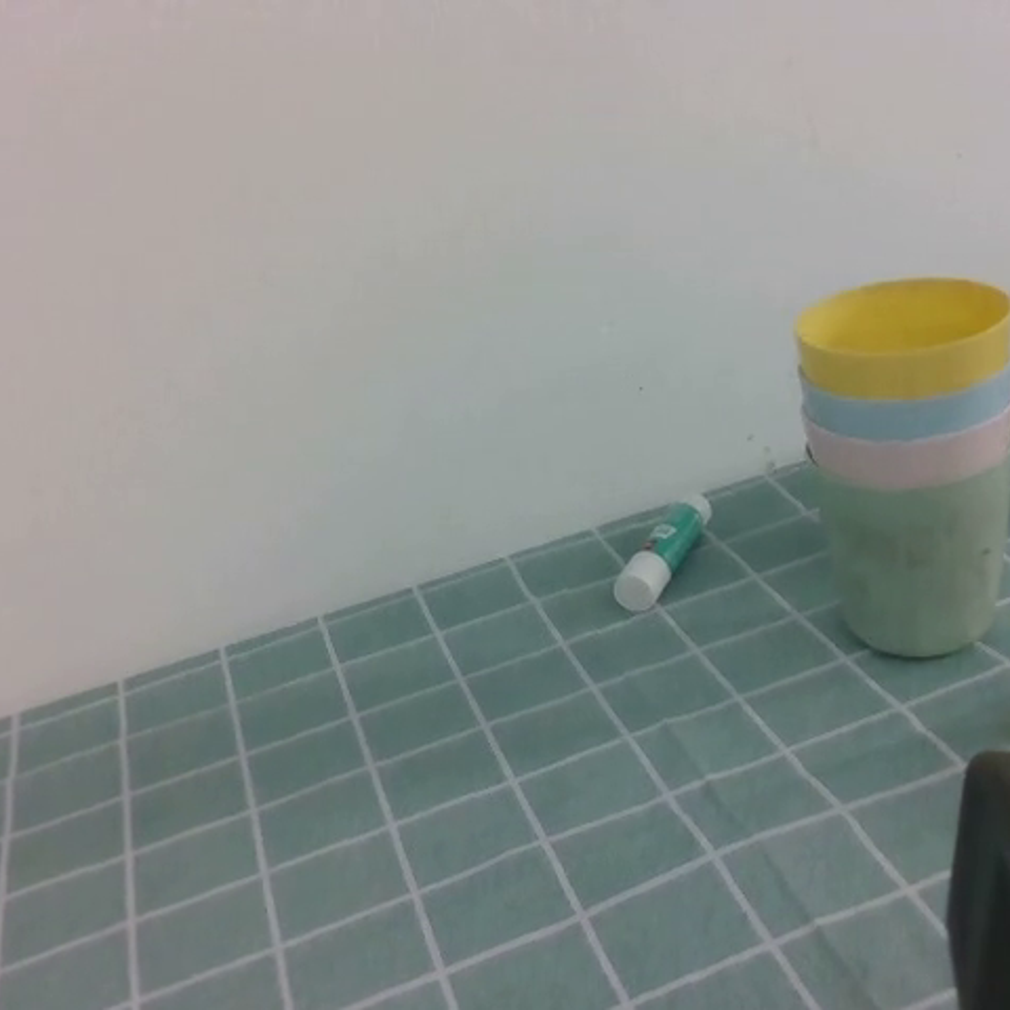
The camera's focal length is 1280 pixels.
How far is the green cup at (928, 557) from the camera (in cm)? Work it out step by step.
Physical size ≈ 6.4 cm
Edge pixels: (833, 565), (1003, 552)
Size in the image = √((1003 - 833)² + (565 - 552)²) = 170 px
Depth = focal length · physical size / size in the image = 1280 · 6.4 / 170 = 48.2 cm
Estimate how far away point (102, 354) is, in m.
0.554
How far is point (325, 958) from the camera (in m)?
0.432
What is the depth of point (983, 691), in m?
0.491
